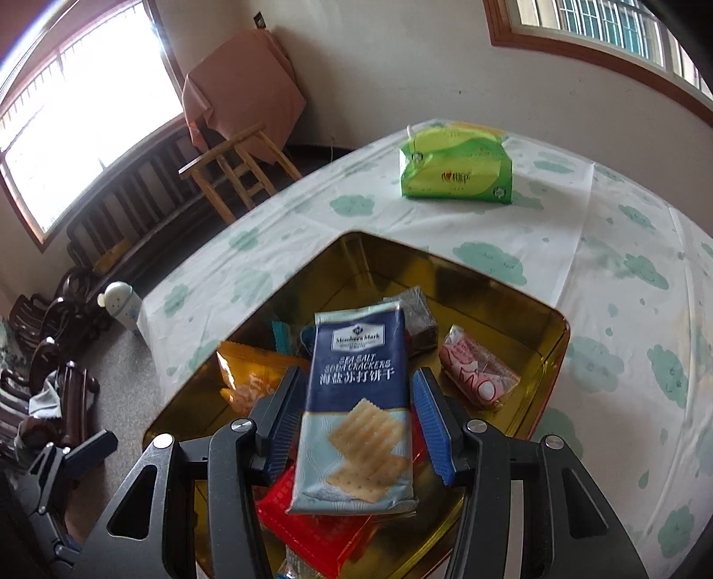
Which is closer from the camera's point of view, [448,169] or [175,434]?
[175,434]

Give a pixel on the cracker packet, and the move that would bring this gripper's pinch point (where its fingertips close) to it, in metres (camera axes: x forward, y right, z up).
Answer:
[357, 401], offset (-0.004, -0.001, -0.011)

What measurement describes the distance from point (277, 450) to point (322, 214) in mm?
306

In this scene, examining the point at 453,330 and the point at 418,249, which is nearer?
the point at 453,330

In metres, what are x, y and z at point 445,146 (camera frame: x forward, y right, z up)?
(0.270, 0.102, 0.180)

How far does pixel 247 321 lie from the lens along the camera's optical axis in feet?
0.582

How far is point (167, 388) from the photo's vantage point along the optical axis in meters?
0.216

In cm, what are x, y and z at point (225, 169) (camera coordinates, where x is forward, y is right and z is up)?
(86.8, -50.1, 50.4)

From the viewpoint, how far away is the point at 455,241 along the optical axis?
249 mm

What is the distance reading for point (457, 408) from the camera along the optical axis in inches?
3.16

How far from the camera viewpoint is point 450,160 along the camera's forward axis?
0.267m

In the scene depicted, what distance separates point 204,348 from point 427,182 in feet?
0.976

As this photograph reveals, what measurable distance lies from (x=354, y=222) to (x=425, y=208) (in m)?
0.083

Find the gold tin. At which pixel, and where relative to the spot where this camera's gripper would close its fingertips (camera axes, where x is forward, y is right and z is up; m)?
[499,285], offset (0.018, 0.083, 0.046)

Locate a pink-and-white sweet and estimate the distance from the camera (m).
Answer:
(479, 374), 0.134 m

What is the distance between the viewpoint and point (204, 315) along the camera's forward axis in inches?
10.68

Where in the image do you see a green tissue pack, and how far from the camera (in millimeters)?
(457, 165), 264 millimeters

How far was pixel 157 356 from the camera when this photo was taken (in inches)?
9.69

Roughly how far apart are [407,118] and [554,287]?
1.471 metres

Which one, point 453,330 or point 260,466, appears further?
point 453,330

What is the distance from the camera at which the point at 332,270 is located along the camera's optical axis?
0.216m
